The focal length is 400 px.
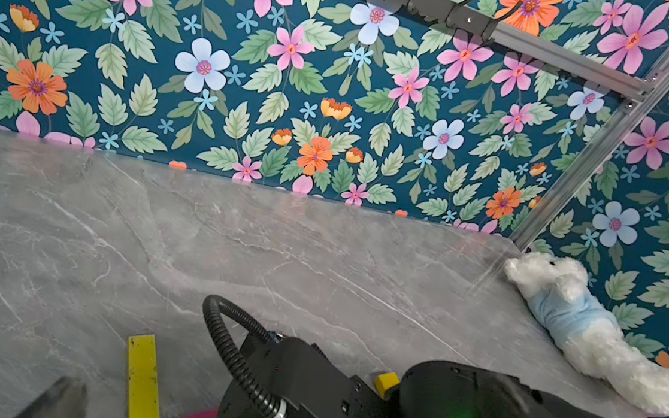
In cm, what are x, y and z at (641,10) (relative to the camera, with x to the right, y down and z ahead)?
(53.6, -33.2, 74.4)

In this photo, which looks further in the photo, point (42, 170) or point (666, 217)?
point (666, 217)

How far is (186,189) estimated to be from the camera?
66.9 centimetres

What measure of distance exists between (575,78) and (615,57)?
0.247 ft

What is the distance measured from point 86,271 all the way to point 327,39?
0.477 meters

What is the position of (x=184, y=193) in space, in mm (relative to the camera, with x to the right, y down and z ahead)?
(-258, -25, 661)

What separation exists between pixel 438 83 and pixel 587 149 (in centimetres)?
40.7

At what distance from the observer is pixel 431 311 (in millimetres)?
719

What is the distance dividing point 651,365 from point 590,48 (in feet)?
1.639

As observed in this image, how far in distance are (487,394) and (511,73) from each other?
2.540 ft

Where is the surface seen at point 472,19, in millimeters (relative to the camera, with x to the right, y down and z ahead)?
(217, -286, 646)

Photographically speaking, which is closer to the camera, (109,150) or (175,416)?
(175,416)

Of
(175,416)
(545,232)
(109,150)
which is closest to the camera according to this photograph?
(175,416)

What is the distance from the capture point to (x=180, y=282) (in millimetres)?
534

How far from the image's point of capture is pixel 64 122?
0.615 meters

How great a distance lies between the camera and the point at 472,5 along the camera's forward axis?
661 millimetres

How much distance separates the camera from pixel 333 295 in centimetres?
64.5

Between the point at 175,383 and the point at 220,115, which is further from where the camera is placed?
the point at 220,115

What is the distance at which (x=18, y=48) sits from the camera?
20.93 inches

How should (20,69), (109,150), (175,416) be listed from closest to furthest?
(175,416) < (20,69) < (109,150)

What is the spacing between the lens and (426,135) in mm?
812

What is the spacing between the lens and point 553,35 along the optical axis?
2.410ft

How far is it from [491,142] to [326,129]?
1.163 feet
